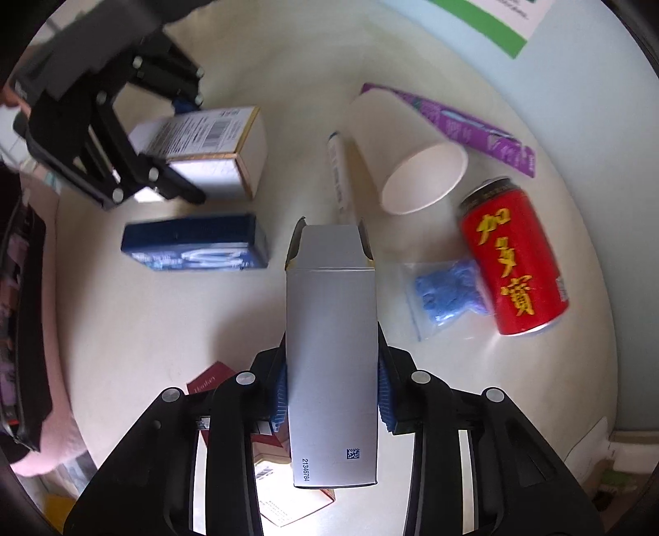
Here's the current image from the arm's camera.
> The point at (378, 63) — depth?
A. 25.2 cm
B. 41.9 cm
A
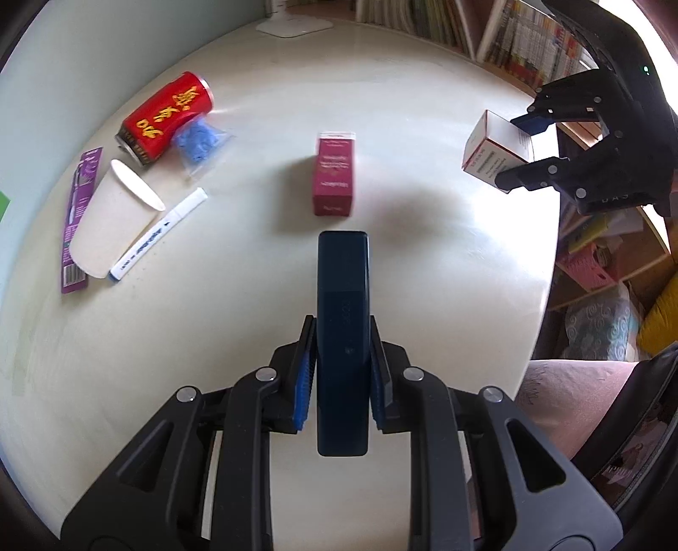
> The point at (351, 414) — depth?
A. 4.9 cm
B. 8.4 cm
B
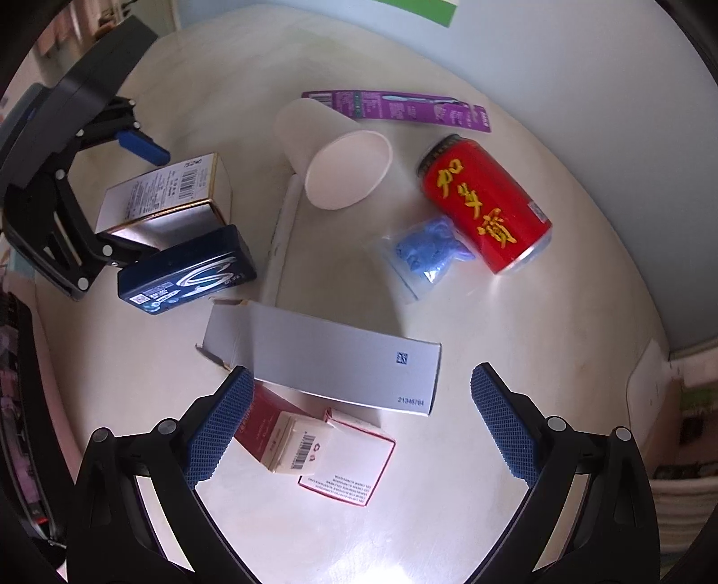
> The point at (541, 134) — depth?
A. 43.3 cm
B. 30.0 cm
B
